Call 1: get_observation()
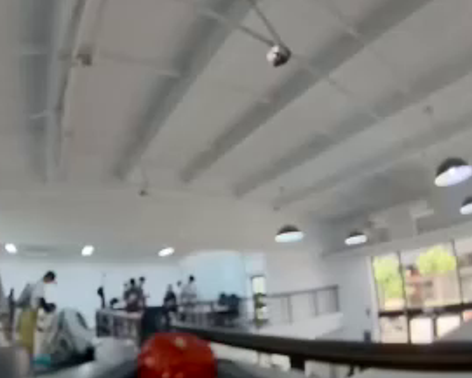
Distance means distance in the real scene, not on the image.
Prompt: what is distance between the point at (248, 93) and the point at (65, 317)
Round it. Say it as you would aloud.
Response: three hundred sixty centimetres

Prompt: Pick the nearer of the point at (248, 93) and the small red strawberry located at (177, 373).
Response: the small red strawberry located at (177, 373)

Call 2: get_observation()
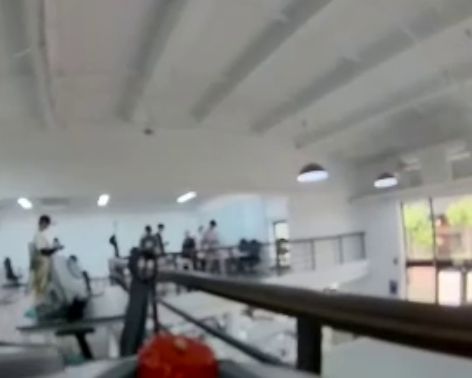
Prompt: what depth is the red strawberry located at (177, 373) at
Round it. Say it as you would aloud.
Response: eight centimetres

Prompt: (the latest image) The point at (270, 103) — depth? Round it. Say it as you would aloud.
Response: five hundred nineteen centimetres

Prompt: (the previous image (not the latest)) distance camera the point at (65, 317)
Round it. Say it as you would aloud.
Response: one hundred fifty-eight centimetres

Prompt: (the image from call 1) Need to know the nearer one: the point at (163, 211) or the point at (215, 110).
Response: the point at (215, 110)

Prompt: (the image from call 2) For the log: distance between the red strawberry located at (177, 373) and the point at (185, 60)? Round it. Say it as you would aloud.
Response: four hundred nineteen centimetres

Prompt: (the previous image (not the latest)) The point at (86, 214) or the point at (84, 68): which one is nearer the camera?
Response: the point at (84, 68)

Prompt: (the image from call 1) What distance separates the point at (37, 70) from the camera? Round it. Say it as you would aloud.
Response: two hundred thirty-five centimetres

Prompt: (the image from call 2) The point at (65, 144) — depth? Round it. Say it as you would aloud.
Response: four hundred six centimetres

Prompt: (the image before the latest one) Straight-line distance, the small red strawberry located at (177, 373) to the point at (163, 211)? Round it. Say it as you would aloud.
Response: five hundred thirty centimetres

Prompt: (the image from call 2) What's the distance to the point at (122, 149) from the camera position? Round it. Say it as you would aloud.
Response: four hundred fifty-three centimetres

